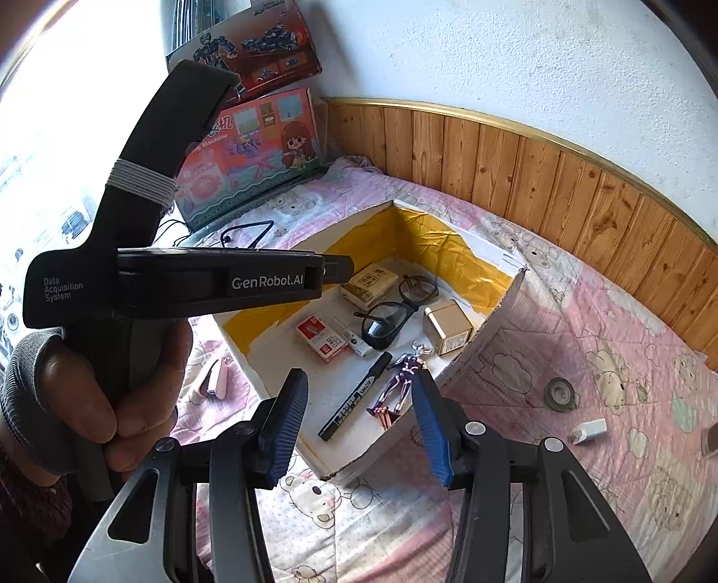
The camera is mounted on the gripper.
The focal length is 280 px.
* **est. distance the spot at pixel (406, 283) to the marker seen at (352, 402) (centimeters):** 19.7
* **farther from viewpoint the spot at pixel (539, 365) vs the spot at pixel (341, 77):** spot at pixel (341, 77)
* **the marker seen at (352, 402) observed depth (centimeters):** 30.3
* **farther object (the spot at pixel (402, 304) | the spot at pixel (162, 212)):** spot at pixel (402, 304)
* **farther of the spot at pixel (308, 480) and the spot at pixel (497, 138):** spot at pixel (497, 138)
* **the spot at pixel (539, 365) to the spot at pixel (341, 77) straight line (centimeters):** 84.9
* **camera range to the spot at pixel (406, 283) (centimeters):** 41.2
